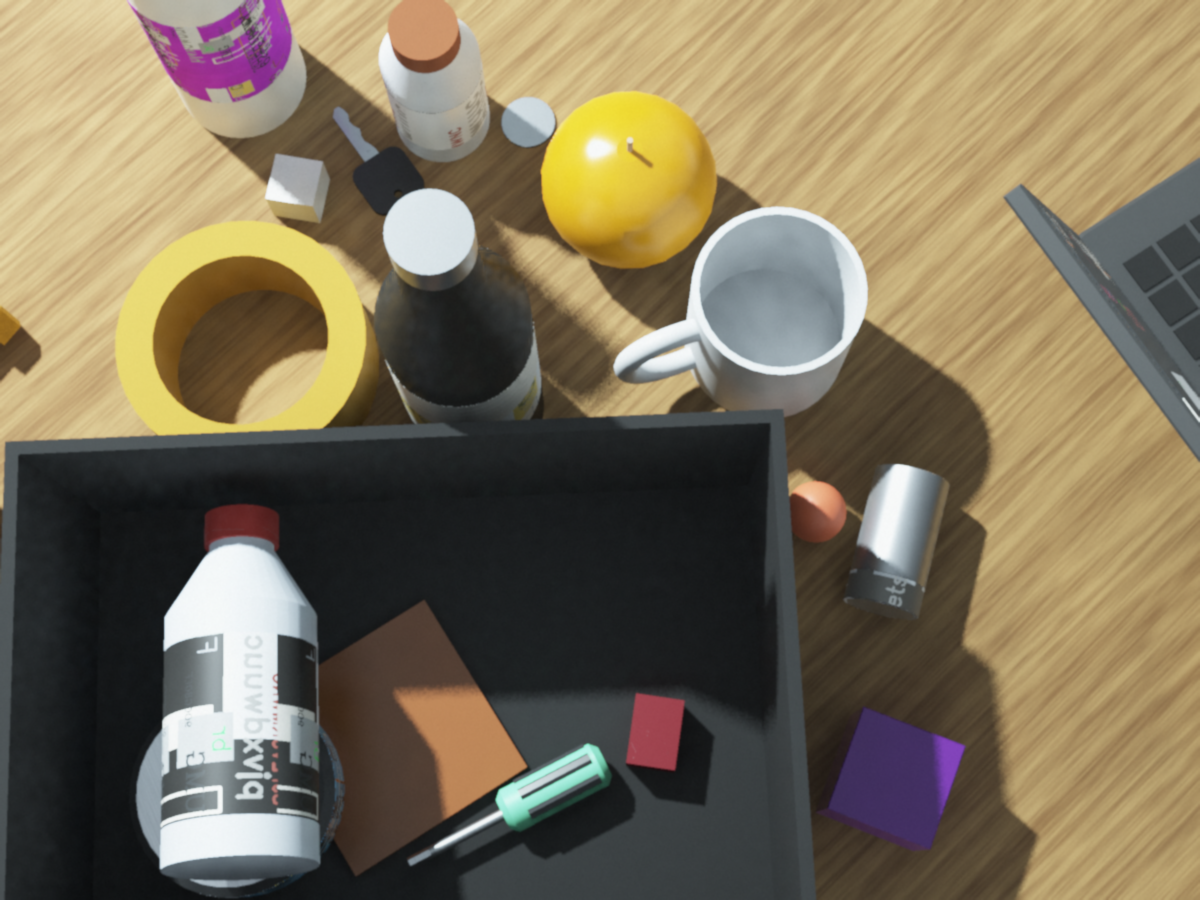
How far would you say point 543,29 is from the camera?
874 mm

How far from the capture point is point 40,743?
717 mm

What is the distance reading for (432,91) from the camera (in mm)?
789

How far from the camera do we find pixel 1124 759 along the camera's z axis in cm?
79.5

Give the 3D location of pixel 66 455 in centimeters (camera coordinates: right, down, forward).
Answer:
(-20.6, 0.2, 71.0)

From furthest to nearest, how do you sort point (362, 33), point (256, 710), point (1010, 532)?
point (362, 33) → point (1010, 532) → point (256, 710)

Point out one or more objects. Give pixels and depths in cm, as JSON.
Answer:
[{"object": "bottle", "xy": [454, 319], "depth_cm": 65.2}, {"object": "ball", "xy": [816, 511], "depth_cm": 79.3}]

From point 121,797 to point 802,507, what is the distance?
31.9cm

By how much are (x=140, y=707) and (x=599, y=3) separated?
390 mm

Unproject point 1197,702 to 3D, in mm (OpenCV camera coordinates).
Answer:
(261, 110, 800)

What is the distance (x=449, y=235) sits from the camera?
607 millimetres

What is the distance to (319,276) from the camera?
79.6 cm

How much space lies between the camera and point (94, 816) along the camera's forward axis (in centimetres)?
78.9

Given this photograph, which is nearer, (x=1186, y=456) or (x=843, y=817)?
(x=843, y=817)

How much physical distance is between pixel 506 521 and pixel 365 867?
0.528 ft

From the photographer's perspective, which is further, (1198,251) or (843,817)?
(1198,251)

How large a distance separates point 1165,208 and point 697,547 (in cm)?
26.6

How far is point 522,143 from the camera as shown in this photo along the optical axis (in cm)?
85.9
